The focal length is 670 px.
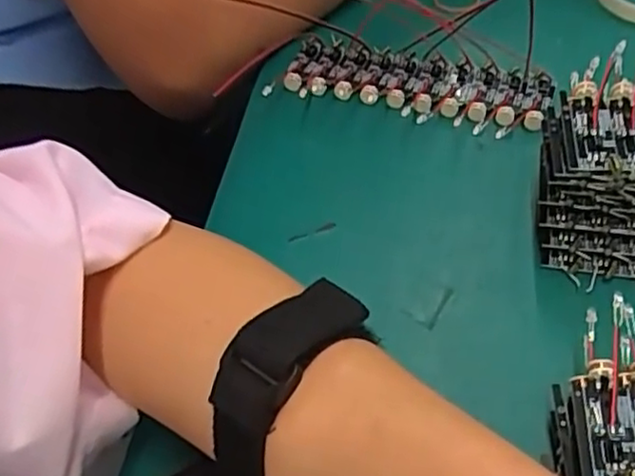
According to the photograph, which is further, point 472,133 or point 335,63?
point 335,63

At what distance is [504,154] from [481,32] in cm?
7.6

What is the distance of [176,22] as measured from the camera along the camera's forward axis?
1.294 ft

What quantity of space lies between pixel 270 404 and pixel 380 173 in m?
0.195

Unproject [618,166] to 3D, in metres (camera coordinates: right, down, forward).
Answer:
(0.119, -0.028, 0.255)

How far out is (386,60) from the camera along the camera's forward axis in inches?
16.13

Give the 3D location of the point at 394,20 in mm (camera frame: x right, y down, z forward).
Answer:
(46, -124, 389)

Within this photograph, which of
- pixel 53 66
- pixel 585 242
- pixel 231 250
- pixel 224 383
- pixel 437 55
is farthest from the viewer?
pixel 53 66

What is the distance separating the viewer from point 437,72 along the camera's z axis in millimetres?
403

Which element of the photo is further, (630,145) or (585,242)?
(585,242)

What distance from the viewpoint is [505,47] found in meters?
0.381

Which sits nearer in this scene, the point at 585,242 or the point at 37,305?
the point at 37,305

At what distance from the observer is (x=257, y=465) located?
7.83 inches

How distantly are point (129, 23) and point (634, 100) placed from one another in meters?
0.282

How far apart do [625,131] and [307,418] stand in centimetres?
17.8

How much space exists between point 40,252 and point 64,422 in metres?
0.053

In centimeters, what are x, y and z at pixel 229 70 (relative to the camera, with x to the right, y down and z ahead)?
(-4.7, -9.3, 39.0)

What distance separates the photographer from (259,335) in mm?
198

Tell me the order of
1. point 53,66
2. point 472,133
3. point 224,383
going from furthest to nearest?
point 53,66 → point 472,133 → point 224,383

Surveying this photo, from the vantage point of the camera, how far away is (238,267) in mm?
240

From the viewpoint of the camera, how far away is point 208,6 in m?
0.377

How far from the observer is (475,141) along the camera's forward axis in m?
0.362

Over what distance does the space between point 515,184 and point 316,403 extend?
0.196 metres
